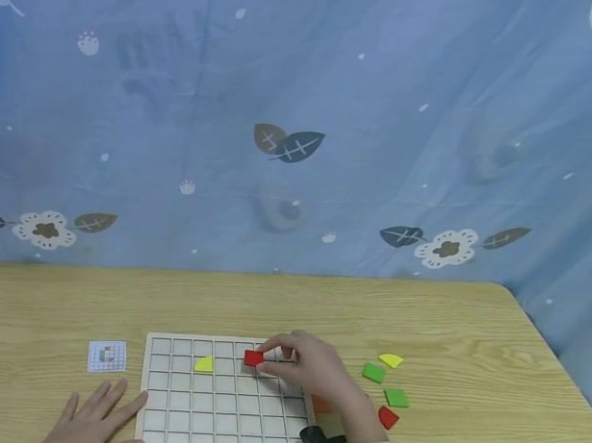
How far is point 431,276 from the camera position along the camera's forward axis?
834 millimetres

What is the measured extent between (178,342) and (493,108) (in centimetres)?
50.3

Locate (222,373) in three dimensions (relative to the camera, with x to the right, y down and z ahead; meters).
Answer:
(-0.095, 0.225, 0.579)

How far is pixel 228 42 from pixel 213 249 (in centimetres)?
33.3

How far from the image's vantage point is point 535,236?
79.2 centimetres

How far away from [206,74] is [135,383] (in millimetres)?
420

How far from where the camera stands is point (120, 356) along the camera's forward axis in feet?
1.84

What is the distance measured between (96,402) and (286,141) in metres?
0.43

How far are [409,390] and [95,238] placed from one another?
0.51 metres

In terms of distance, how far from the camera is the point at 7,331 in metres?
0.54

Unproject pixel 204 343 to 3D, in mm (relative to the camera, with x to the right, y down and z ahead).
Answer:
(-126, 191, 610)

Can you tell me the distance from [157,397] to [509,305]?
1.950ft

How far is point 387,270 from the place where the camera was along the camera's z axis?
2.645ft

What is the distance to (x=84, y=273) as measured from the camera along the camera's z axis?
666mm

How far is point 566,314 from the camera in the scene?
754mm

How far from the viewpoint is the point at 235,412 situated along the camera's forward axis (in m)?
0.54

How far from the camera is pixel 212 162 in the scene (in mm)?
585

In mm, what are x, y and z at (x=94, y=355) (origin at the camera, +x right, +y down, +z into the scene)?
(-269, 200, 551)
